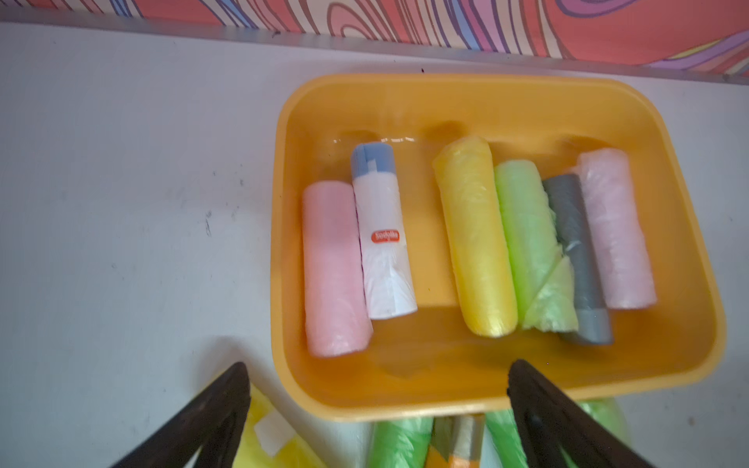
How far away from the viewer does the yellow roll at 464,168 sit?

About 24 cm.

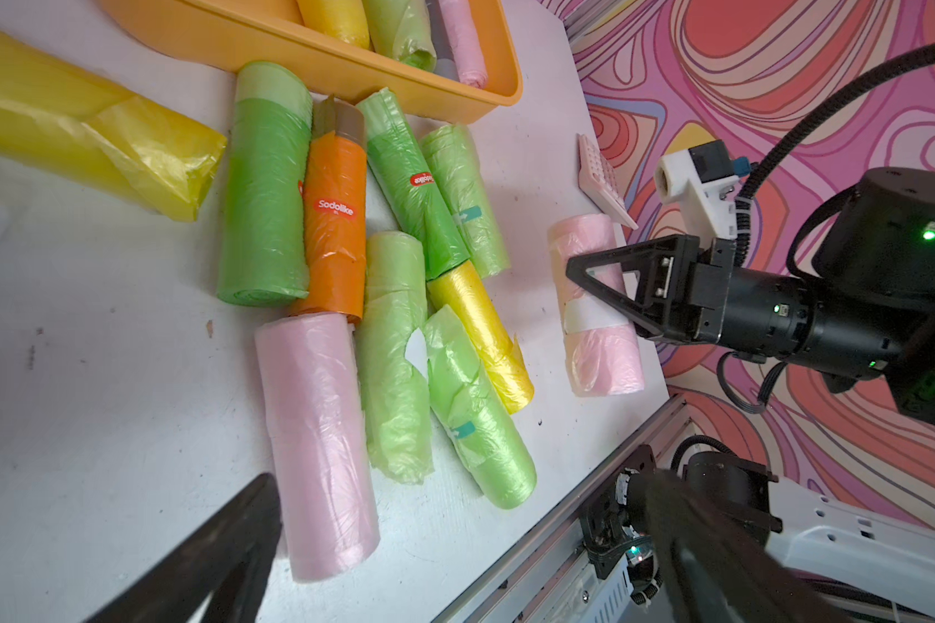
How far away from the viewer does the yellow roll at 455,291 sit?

About 31 cm.

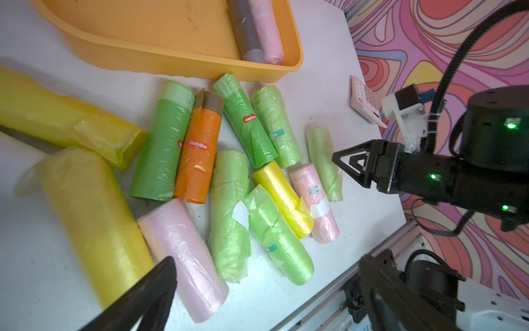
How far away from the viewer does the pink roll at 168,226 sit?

About 20 cm.

